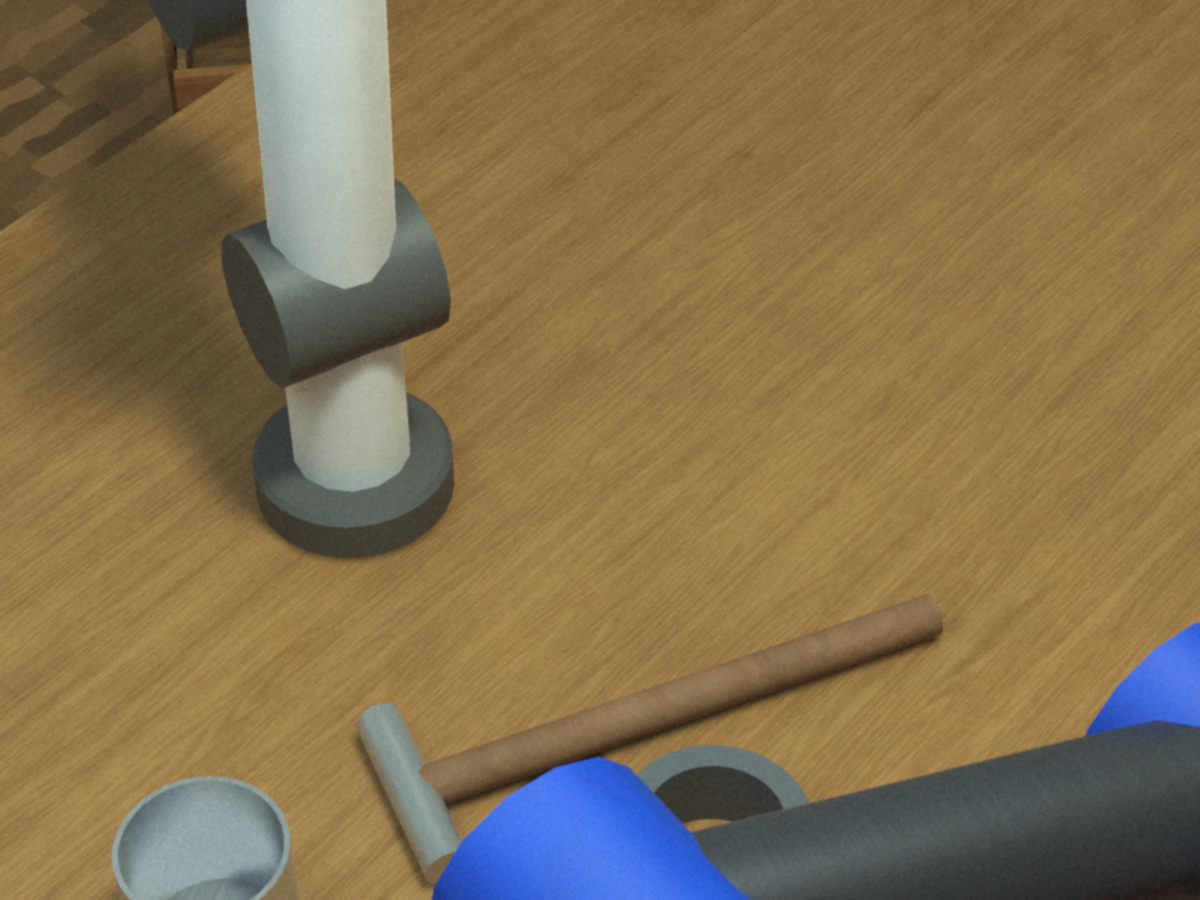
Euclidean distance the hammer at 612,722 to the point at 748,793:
0.3 feet.
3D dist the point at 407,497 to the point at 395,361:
0.3 feet.
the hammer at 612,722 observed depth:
5.0 feet.
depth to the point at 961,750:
5.0 feet.
